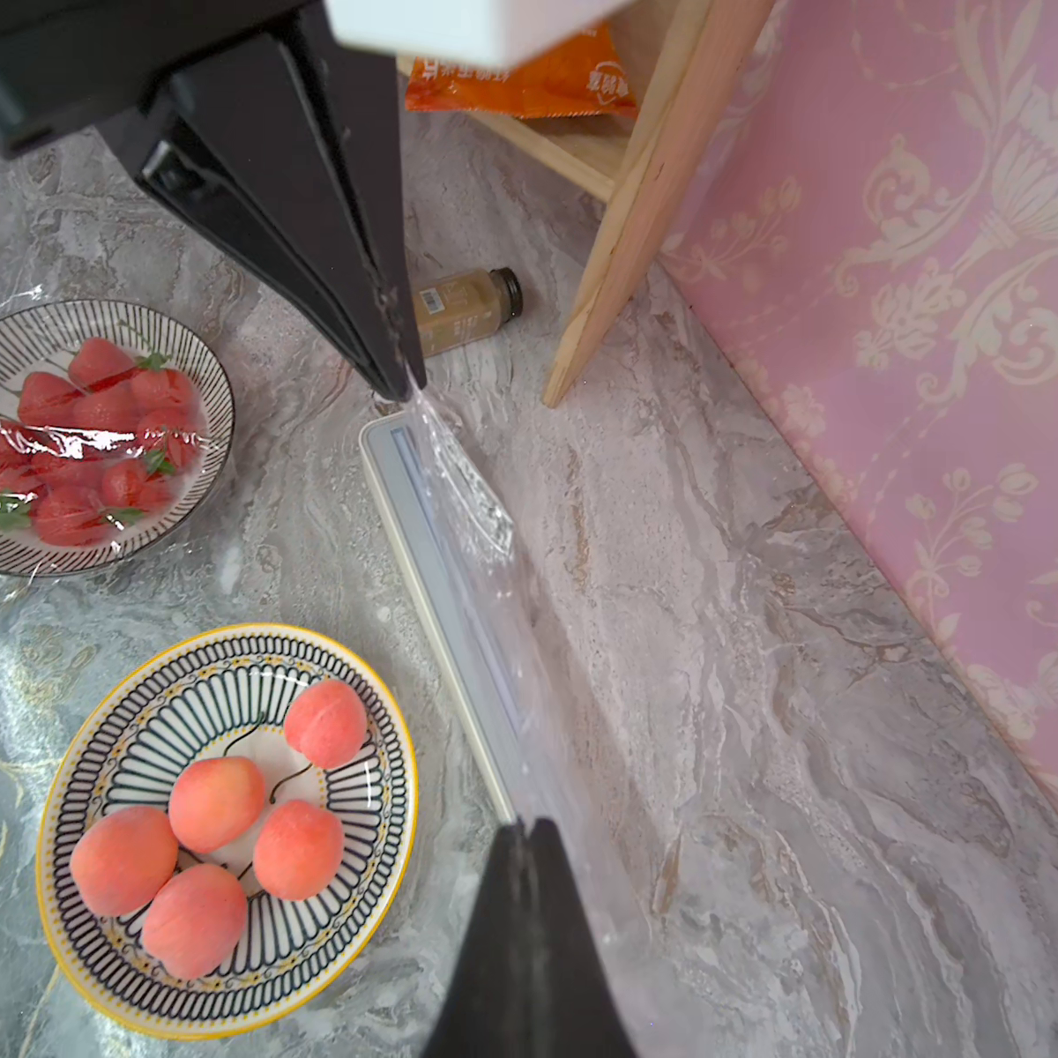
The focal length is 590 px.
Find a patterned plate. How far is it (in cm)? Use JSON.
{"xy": [203, 703], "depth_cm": 38.9}
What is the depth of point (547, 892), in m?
0.078
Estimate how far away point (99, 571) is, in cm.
41.6
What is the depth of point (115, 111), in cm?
10.1
